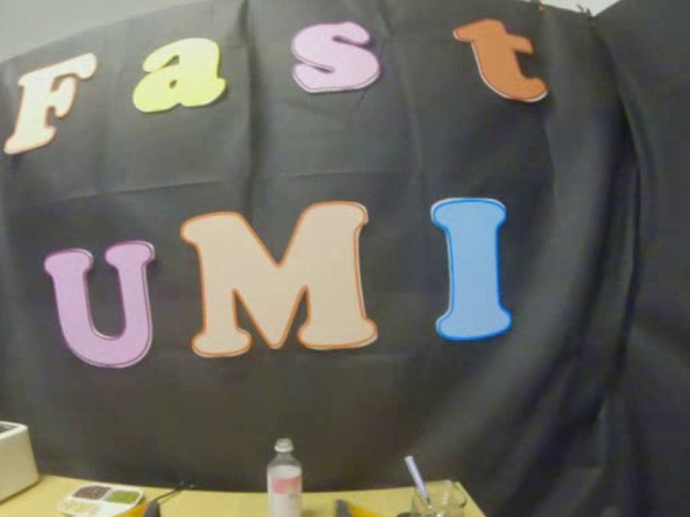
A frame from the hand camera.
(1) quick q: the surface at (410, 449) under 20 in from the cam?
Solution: no
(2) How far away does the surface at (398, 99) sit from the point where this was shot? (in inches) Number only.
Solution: 34.1
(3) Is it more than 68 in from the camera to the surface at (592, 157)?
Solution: no
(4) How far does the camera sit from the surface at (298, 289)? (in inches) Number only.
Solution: 31.9
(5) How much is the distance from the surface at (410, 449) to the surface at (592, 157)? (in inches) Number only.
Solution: 33.4
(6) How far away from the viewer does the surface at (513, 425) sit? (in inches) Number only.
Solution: 32.2
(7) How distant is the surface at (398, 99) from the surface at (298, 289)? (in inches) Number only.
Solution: 19.5
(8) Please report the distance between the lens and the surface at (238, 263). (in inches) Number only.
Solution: 31.8
